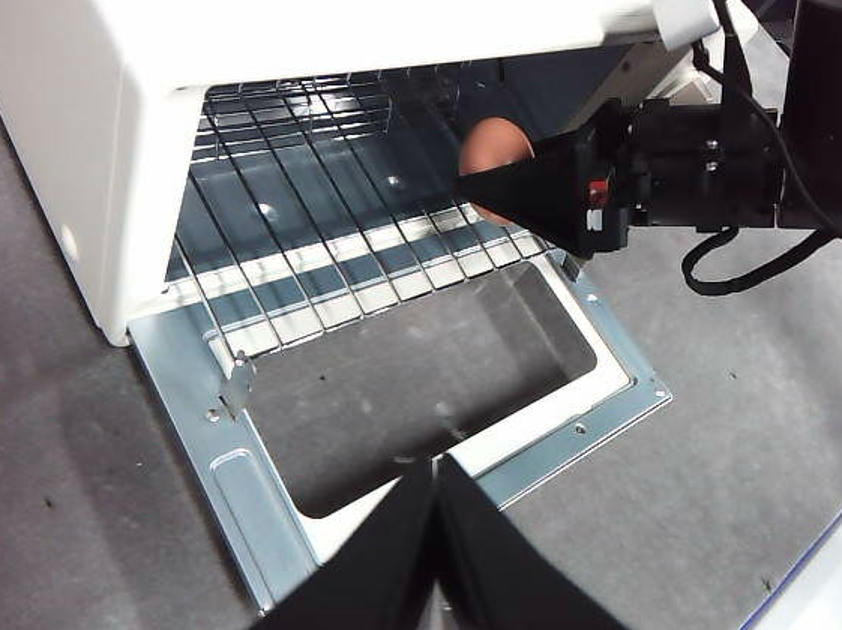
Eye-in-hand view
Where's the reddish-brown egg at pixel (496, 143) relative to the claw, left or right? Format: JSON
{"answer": "right"}

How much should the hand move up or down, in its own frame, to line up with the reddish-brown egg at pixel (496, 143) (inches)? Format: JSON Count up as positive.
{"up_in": 1.0}

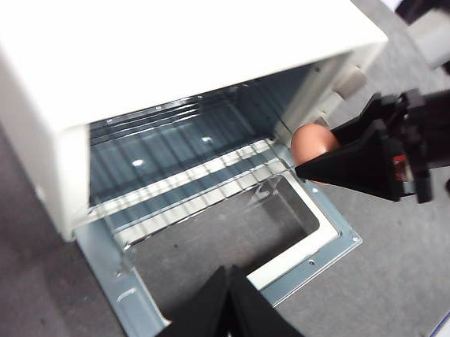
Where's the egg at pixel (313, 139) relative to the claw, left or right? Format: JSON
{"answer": "right"}

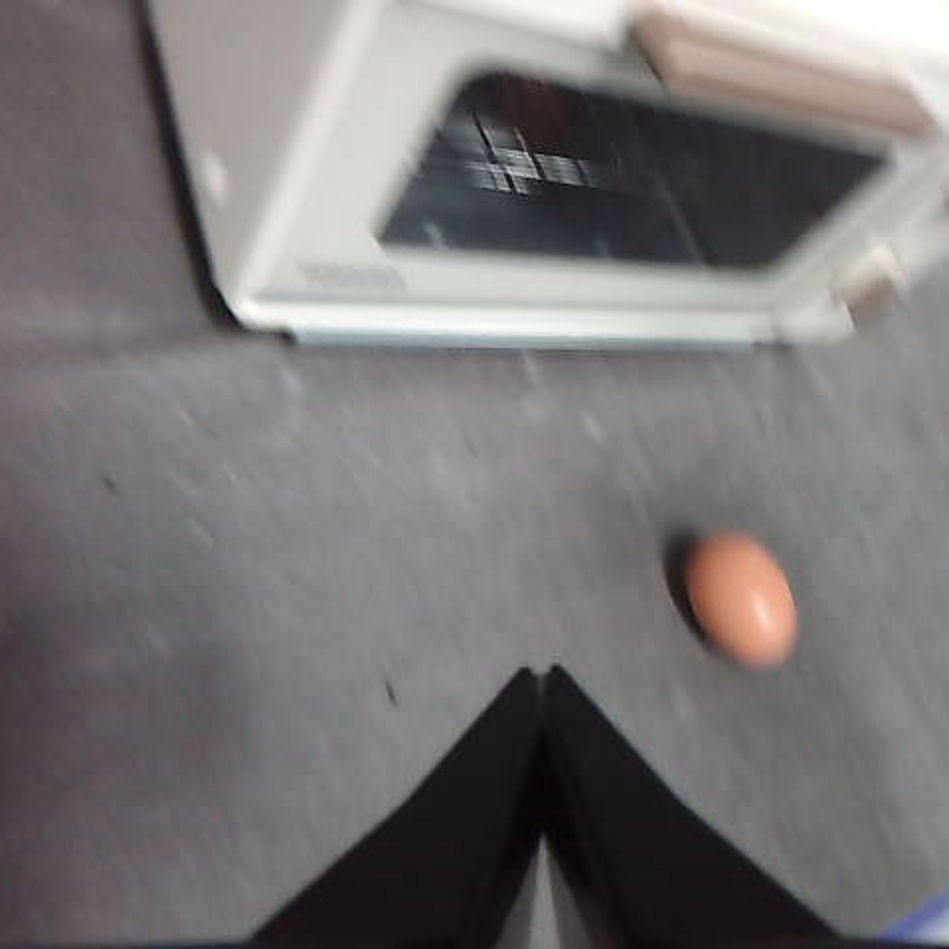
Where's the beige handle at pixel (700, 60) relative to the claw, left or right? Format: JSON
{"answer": "right"}

